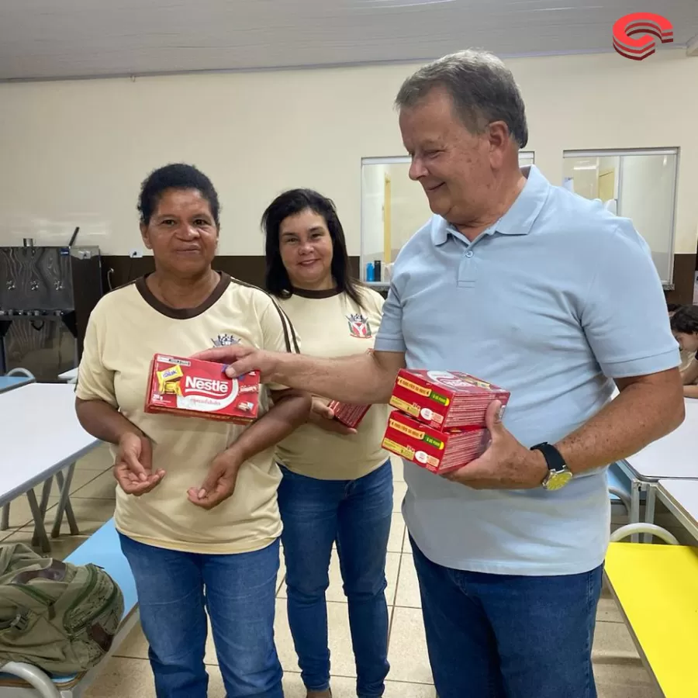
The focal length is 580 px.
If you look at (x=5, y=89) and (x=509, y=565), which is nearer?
(x=509, y=565)

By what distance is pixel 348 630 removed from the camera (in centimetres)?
233

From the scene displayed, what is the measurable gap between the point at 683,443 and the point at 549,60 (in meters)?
4.08

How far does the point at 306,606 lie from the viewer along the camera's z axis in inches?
68.4

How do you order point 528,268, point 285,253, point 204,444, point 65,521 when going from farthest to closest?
point 65,521 > point 285,253 > point 204,444 > point 528,268

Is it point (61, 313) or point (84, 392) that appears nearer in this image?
point (84, 392)

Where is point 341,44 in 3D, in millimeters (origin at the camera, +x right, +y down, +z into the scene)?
(-62, -2576, 4922)

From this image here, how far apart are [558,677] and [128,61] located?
5.85 meters

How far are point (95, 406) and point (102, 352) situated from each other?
0.14 metres

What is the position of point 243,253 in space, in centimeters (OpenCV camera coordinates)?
(-105, -96, 580)

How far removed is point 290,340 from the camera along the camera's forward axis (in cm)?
146

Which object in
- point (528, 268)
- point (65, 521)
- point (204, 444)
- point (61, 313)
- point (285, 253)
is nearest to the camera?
point (528, 268)

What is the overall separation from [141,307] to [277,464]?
0.56 metres

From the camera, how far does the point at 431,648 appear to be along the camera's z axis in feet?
4.15

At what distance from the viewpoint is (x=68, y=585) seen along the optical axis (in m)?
1.51

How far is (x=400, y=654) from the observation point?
7.18ft

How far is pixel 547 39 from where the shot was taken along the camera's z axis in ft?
15.9

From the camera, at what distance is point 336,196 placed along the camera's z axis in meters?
5.62

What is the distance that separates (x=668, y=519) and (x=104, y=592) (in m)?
2.93

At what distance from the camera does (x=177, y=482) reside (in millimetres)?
1351

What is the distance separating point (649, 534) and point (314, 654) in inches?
53.3

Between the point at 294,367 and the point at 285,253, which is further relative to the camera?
the point at 285,253

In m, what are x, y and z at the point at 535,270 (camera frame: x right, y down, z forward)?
(0.32, -0.14, 1.00)
